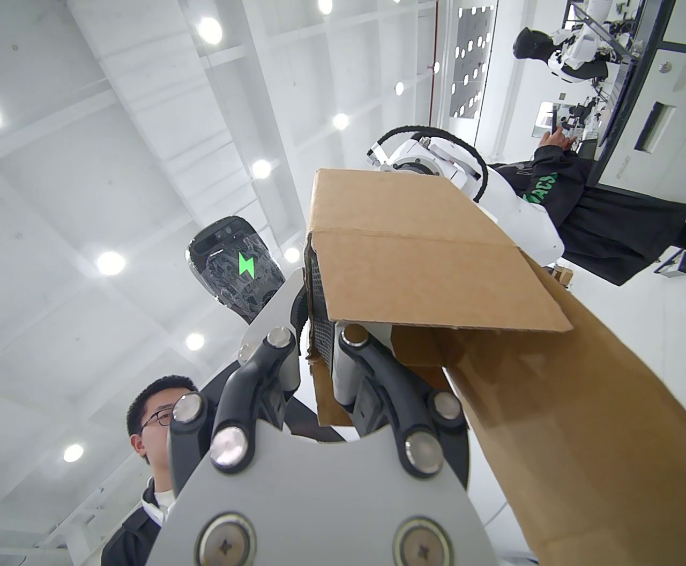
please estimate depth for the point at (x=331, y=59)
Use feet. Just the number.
12.3
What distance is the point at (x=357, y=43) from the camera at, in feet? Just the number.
12.9
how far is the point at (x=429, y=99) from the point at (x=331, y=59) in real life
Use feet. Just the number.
10.6
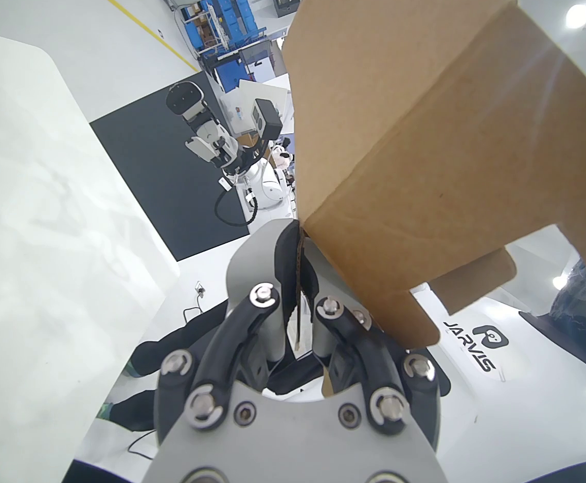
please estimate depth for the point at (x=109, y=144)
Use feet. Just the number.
3.5
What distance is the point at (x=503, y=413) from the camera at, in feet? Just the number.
0.7
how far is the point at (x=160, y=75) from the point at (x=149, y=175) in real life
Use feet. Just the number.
9.2
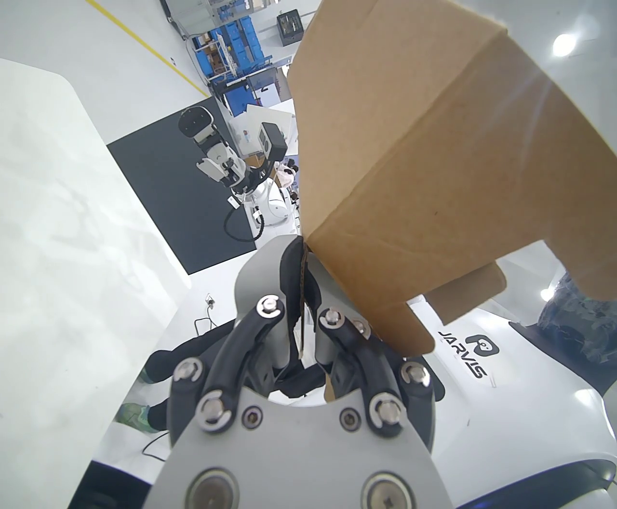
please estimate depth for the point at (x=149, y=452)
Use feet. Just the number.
2.3
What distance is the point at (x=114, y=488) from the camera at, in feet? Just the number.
1.9
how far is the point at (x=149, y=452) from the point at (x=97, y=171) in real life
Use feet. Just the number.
2.8
